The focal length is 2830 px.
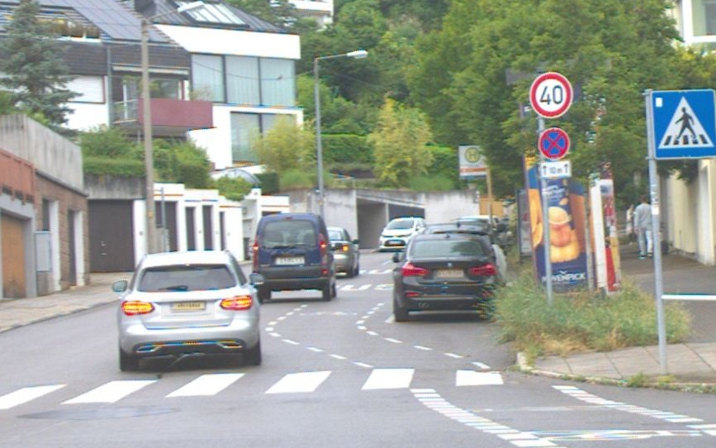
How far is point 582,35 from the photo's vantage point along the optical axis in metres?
40.5

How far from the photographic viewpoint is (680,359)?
32.6 metres

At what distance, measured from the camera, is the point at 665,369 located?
30.7m

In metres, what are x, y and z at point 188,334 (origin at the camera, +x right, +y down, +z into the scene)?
(-2.04, 1.32, 34.05)

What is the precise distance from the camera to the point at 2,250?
61257mm

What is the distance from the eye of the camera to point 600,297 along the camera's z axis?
132 feet

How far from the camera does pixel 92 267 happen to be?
7393cm

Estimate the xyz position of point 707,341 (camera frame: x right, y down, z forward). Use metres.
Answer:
(4.34, 1.45, 35.17)

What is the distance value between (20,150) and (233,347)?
3067 cm

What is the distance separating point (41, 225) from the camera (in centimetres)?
6823

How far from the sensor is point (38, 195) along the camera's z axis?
66.4 metres

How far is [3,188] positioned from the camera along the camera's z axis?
203 ft

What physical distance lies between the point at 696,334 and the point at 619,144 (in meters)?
4.75

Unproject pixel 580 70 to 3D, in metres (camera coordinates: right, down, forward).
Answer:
(3.15, -2.15, 39.93)
